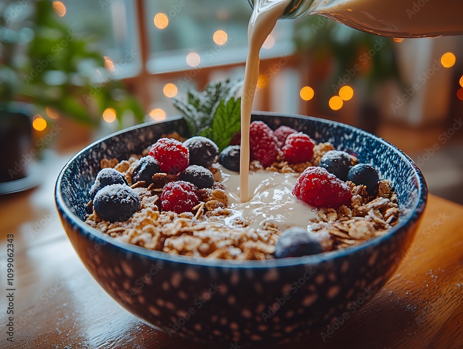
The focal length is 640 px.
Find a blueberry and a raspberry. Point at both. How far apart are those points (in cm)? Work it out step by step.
Blueberry: pixel (297, 243), depth ≈ 22.5 cm
Raspberry: pixel (321, 188), depth ≈ 27.3 cm
Offset in the image plane ≈ 2.4 cm
Depth offset = 27.3 - 22.5 = 4.8 cm
Straight-line distance = √(offset in the image plane² + depth offset²) = √(2.4² + 4.8²) = 5.4 cm
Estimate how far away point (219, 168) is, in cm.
32.3
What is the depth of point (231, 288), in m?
0.202
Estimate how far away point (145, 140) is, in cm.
33.0
